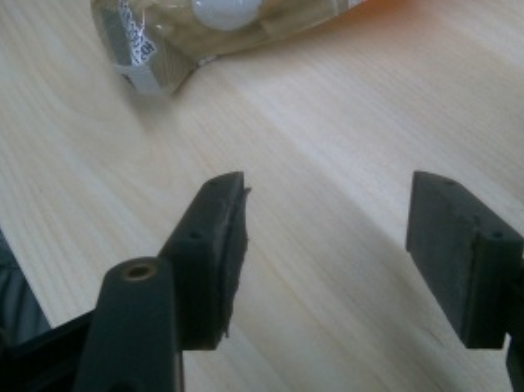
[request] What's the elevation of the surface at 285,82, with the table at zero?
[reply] Roughly 0.0 centimeters
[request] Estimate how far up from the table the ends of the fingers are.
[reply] Roughly 2.5 centimeters
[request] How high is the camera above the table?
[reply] Roughly 13.1 centimeters
